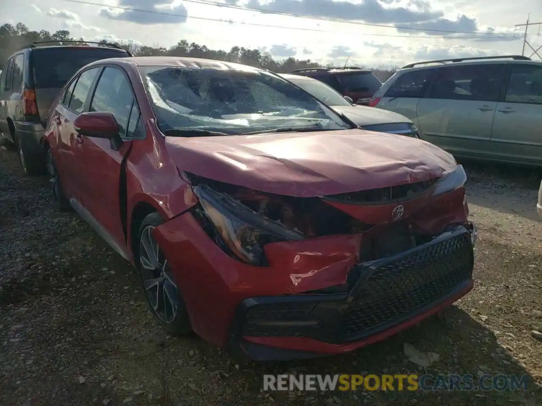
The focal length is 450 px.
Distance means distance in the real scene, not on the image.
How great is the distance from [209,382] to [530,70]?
20.6 ft

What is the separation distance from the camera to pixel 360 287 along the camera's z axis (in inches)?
78.0

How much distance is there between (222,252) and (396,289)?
85 centimetres

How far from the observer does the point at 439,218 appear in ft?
7.99

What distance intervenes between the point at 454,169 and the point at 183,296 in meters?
1.67

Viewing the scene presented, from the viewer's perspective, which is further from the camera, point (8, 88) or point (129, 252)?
point (8, 88)

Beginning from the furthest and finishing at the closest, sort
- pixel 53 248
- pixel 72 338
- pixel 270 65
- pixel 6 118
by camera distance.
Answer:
pixel 270 65, pixel 6 118, pixel 53 248, pixel 72 338

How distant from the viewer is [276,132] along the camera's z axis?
2902 millimetres

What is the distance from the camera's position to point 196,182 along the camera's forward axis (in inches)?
87.7

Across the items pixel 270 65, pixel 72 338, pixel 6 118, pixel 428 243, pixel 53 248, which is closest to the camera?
pixel 428 243

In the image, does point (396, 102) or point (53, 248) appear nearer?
point (53, 248)

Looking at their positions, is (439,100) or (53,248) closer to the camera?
(53,248)

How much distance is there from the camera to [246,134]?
2.79m

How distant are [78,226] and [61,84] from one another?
2618mm

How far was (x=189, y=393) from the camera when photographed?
7.28ft

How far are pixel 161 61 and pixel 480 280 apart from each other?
2.90 metres

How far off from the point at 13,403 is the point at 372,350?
1.86 meters

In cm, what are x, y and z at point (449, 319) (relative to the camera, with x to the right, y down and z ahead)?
(112, 73, 282)

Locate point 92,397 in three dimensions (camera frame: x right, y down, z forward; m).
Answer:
(-0.87, 0.95, 2.20)

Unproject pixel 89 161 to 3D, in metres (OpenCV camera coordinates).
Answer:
(-1.40, -0.32, 3.46)

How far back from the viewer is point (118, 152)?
9.66ft

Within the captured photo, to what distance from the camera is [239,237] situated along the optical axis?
201 cm

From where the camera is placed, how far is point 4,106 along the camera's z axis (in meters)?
7.04
